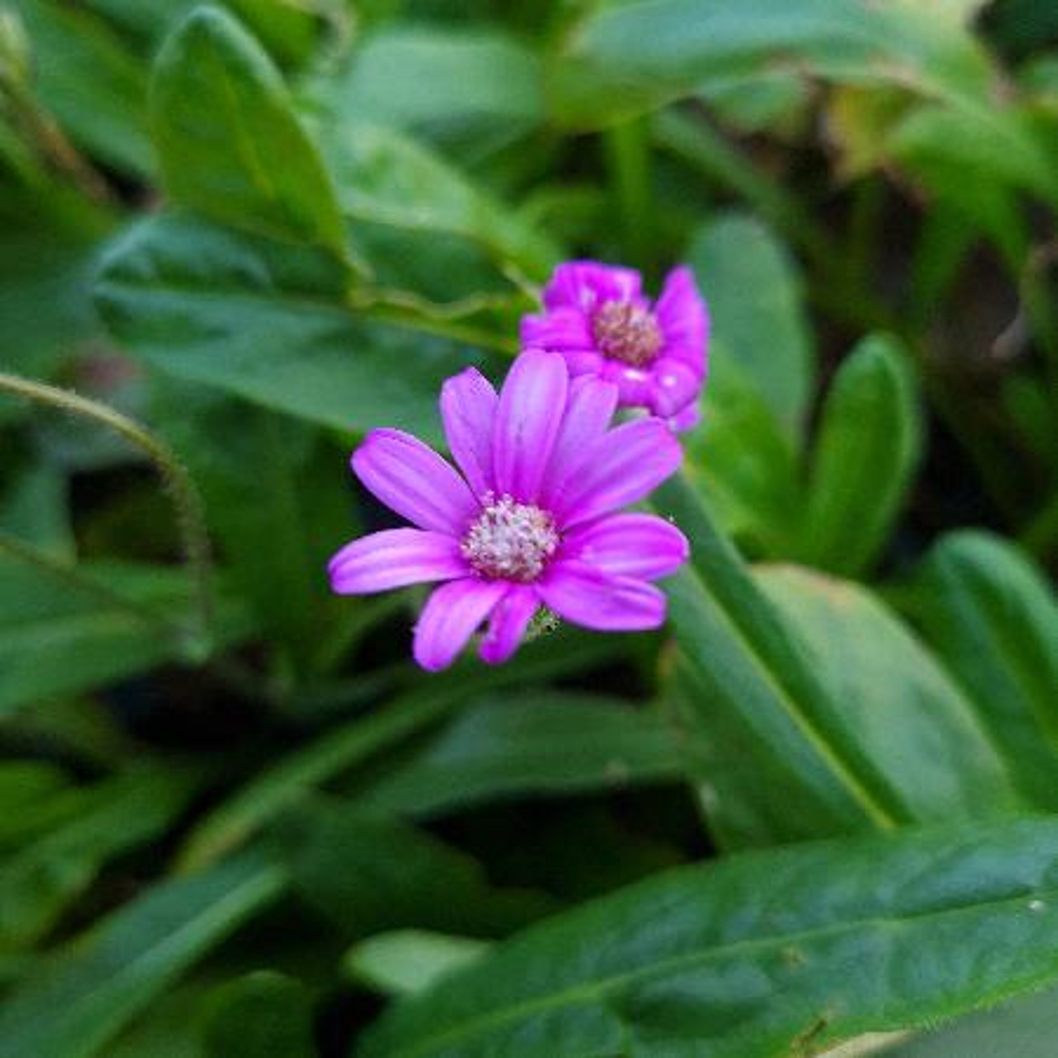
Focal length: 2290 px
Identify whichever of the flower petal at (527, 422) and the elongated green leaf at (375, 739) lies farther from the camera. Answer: the elongated green leaf
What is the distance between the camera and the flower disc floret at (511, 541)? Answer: 15.0 cm
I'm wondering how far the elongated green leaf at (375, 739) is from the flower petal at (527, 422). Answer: 6.4 cm
